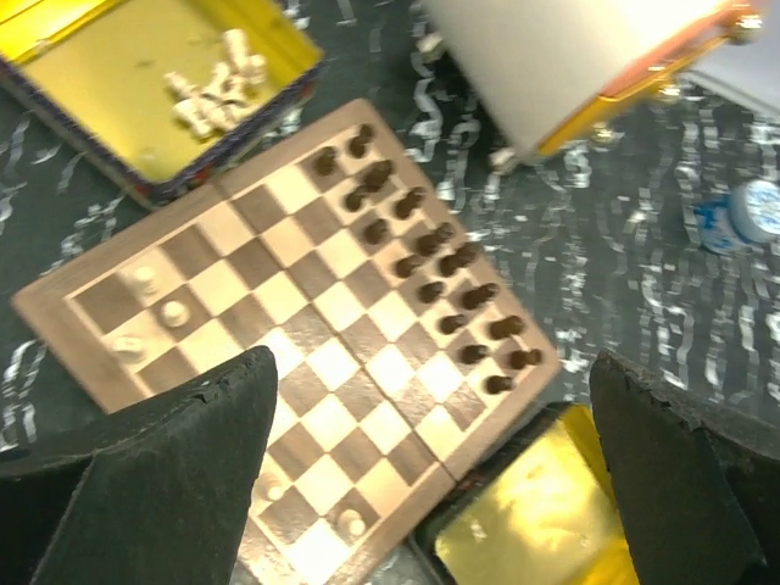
Tool tip moves 100 millimetres along its heading. Still short of the gold tin located at (79, 67) afterwards? yep
My fingers vs the gold tin located at (79, 67): how far apart, left to right? Use a full sentence. The left/right gap between the gripper fingers and the gold tin located at (79, 67) measures 259 millimetres left.
